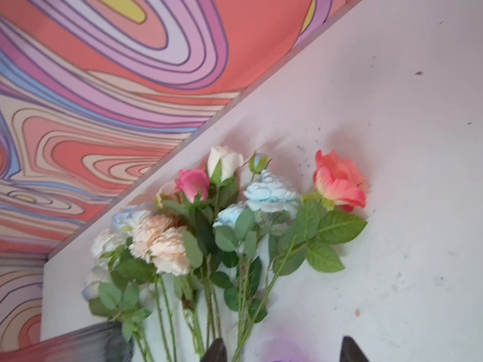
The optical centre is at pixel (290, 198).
Estimate the position of the pink rose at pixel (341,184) with respect to the gripper's fingertips: three numbers x, y, z in inches, camera axes x forward, y left, z up. Answer: (8.1, -2.9, 2.7)
